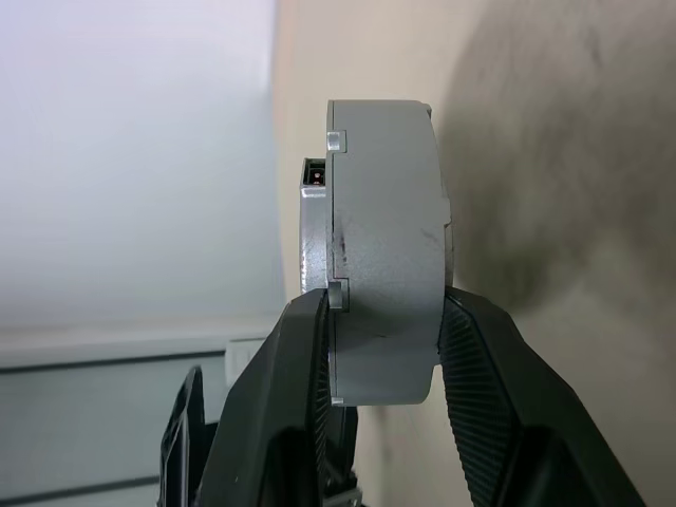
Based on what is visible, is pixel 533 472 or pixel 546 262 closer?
pixel 533 472

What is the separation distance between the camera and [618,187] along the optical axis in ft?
0.291

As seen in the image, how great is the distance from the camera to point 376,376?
0.321 ft

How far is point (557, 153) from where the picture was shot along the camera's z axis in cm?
10.4

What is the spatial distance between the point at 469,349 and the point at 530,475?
0.84 inches

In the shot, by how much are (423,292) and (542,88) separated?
66 mm

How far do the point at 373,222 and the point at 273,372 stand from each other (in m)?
0.039

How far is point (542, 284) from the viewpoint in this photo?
0.357 feet

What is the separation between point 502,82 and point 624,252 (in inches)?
2.51

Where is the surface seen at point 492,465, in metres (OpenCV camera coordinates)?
(0.025, 0.034, 0.067)

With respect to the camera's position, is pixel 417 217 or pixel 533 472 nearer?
pixel 533 472

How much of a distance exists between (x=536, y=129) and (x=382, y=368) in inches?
2.92

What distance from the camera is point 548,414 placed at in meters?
0.061

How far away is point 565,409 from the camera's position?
2.44 inches

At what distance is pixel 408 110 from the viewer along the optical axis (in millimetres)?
107

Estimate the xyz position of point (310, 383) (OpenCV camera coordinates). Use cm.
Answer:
(-0.4, 2.0, 6.5)

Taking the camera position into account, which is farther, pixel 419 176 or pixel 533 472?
pixel 419 176

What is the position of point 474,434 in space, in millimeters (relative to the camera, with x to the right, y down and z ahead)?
(25, 32, 75)

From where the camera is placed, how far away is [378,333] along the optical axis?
0.091 meters

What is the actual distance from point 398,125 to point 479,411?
0.221ft

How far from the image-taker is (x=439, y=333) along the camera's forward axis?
91 mm
